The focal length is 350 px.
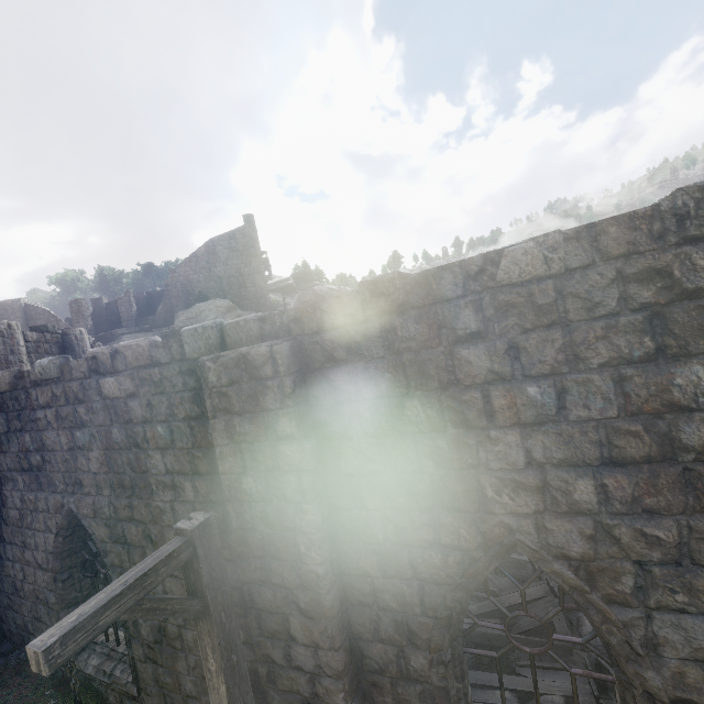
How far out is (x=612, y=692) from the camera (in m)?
5.59

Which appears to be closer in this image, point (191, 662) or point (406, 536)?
point (406, 536)

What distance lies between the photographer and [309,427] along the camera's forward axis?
4016 millimetres

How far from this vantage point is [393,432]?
372 centimetres

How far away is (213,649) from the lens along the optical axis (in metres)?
3.52

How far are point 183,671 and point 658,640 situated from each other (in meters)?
6.56

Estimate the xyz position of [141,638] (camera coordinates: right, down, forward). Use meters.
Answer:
(-3.59, 4.89, 6.00)

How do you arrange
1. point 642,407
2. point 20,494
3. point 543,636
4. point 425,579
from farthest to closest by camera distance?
point 20,494 → point 543,636 → point 425,579 → point 642,407

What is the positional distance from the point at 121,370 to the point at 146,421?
0.89 m

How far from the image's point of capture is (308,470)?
387 cm

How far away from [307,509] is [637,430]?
3.20 m

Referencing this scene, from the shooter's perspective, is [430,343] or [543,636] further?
[543,636]

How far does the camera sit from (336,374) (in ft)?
12.7

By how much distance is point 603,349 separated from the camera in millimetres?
2850

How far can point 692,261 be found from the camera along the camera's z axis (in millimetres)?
2564

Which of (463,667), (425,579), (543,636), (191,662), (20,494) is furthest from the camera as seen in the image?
(20,494)

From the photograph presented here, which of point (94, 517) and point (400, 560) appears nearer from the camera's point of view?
point (400, 560)

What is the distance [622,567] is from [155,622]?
266 inches

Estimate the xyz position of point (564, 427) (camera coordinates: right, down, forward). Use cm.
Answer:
(184, 65, 304)

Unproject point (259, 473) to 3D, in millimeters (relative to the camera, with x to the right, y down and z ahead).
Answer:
(-1088, 1423, 4121)

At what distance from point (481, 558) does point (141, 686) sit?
6.78 m

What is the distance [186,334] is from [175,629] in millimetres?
4833

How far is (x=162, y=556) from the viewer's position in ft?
10.5
